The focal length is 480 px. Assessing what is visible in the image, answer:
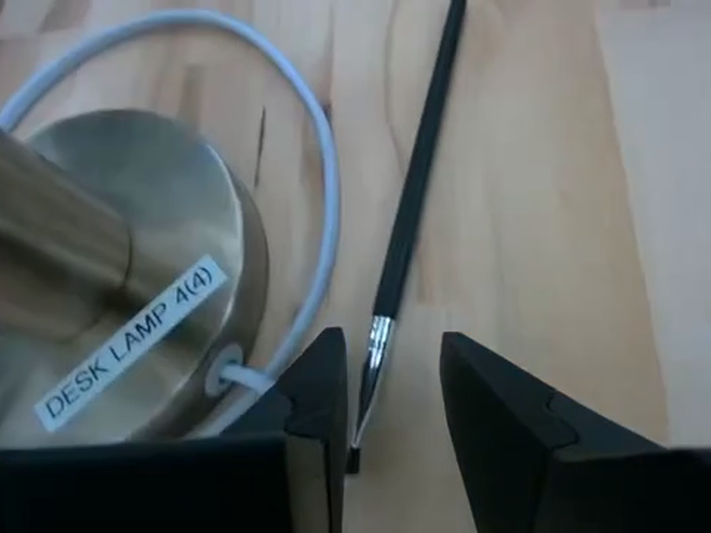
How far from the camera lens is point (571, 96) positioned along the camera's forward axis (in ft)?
0.434

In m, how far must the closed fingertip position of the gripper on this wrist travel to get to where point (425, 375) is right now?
0.010

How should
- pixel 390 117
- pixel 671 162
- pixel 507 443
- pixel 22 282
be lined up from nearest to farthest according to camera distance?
pixel 507 443
pixel 22 282
pixel 671 162
pixel 390 117

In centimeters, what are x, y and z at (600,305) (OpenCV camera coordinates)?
(5.8, 0.9, 11.2)

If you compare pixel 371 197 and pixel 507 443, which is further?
pixel 371 197

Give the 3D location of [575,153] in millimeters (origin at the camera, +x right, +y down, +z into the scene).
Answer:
(59, -30, 126)

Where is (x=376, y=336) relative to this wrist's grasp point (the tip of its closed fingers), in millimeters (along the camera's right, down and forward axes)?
(-7, -3, 10)

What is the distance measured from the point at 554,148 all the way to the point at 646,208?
28mm

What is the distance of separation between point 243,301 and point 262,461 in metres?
0.083

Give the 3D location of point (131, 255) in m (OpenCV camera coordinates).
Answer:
(-0.055, -0.003, 0.119)

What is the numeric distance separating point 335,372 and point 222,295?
4.3 centimetres

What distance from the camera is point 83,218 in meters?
0.105

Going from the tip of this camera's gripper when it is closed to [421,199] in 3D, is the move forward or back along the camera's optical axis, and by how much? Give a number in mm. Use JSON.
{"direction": "forward", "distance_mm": 19}

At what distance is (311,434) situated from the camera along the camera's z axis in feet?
0.199

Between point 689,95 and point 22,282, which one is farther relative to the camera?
point 689,95

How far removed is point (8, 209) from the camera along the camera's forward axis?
8.9 centimetres

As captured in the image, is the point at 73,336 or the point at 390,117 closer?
the point at 73,336

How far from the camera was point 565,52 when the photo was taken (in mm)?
137

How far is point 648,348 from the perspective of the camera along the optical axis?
10.7 cm

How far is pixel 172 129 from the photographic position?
13.4cm

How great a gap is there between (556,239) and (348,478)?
84 mm

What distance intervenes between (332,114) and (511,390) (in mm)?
102

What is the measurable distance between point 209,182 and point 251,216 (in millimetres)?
14

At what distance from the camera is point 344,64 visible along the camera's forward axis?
151 mm

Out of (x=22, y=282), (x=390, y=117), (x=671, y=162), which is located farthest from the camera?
(x=390, y=117)

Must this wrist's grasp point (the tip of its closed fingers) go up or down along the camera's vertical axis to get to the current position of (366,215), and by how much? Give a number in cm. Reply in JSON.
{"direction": "up", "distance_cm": 3.4}

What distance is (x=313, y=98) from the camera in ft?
0.475
